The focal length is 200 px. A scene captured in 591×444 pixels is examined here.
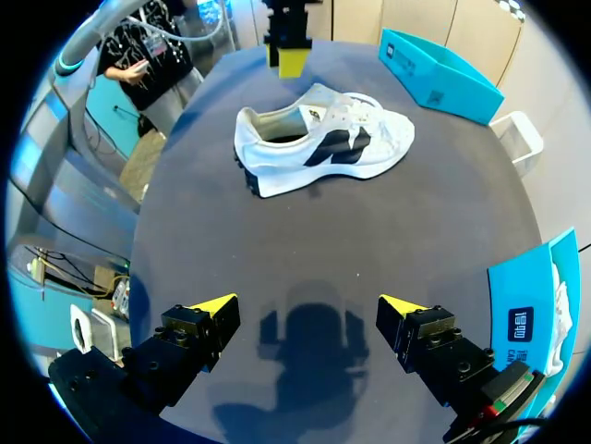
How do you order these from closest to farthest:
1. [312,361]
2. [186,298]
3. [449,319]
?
1. [449,319]
2. [312,361]
3. [186,298]

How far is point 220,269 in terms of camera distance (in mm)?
246

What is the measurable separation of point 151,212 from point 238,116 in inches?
10.32

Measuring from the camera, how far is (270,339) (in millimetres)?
212

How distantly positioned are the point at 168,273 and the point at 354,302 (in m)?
0.280

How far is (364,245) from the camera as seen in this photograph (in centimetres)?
25.1

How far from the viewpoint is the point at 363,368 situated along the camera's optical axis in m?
0.193

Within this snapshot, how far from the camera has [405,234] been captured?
0.254 metres

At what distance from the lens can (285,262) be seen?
0.811 feet

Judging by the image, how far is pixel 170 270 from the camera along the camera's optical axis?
245mm

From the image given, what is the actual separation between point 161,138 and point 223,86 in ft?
5.969

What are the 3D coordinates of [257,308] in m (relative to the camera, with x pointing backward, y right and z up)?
(-0.227, -0.065, -0.103)

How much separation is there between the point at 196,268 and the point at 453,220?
412mm

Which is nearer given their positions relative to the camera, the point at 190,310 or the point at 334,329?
the point at 190,310

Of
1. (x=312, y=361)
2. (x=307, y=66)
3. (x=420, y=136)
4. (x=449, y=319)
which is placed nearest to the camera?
(x=449, y=319)

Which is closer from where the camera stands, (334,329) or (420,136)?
(334,329)

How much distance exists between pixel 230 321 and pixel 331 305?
15.6cm

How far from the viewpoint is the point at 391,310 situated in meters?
0.092

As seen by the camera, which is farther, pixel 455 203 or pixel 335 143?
pixel 455 203

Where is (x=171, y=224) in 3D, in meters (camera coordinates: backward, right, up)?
(-0.273, -0.235, 0.006)

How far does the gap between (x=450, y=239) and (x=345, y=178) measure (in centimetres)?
19.5

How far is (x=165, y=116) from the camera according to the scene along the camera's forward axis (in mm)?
657

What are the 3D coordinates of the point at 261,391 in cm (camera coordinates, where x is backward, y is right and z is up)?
(-18.4, -6.2, -21.7)
